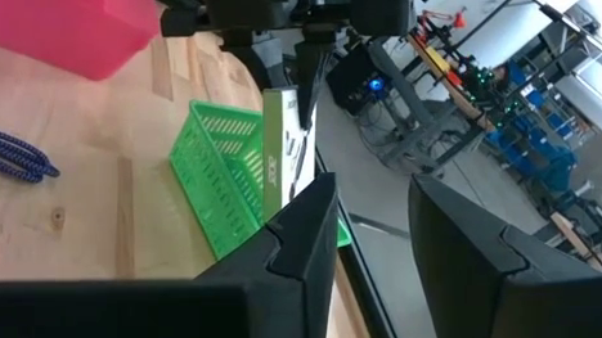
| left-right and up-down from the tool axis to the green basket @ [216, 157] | 108 mm left and 85 mm down |
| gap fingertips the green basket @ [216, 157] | 242 mm |
